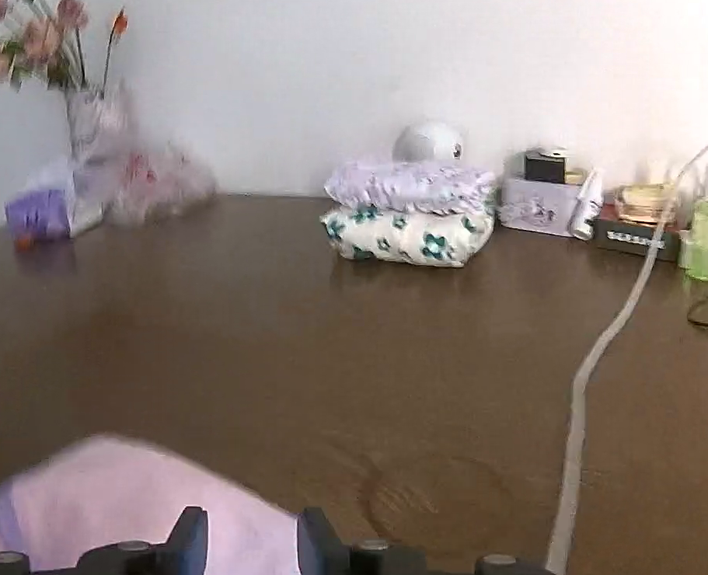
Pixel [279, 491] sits 294mm from the camera.
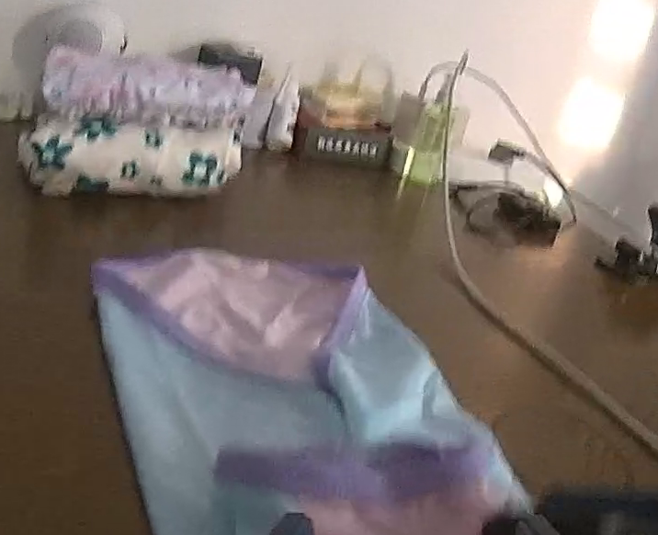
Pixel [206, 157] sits 506mm from the camera.
